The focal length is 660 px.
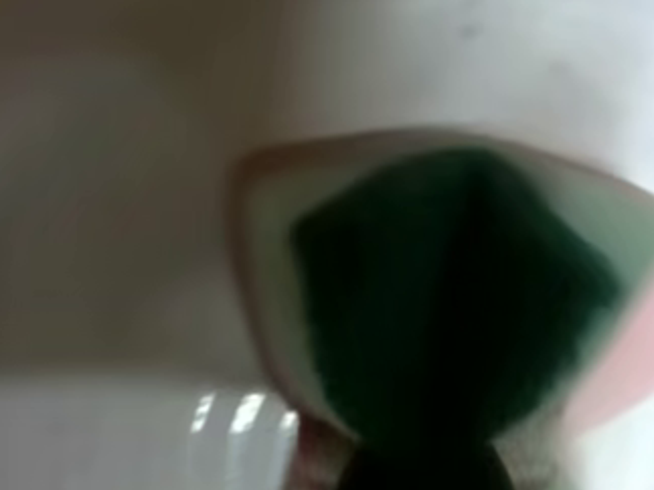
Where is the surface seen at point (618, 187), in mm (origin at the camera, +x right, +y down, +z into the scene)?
(44, -9, 93)

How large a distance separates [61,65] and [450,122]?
49 mm

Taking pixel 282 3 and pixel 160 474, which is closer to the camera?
pixel 282 3

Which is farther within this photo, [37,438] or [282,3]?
[37,438]

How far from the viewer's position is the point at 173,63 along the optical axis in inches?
3.32

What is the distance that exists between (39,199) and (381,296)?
47mm

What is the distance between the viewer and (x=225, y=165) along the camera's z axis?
0.090m

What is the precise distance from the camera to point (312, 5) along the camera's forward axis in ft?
0.269

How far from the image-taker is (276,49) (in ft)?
0.276

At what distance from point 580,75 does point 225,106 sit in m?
0.048

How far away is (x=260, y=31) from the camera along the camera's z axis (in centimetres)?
8.3

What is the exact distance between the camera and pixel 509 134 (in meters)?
0.089

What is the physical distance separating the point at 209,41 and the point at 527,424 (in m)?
0.076

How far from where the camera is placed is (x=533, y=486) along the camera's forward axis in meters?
0.112

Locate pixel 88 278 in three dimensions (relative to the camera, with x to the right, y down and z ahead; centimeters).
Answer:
(-3.2, 0.4, 9.5)

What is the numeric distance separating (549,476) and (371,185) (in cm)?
6.2

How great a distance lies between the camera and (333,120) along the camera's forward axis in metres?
0.088

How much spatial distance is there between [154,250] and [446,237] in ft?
0.133

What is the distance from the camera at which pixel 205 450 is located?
4.19 inches

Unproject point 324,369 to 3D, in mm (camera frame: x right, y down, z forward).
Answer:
(0, 19, 102)
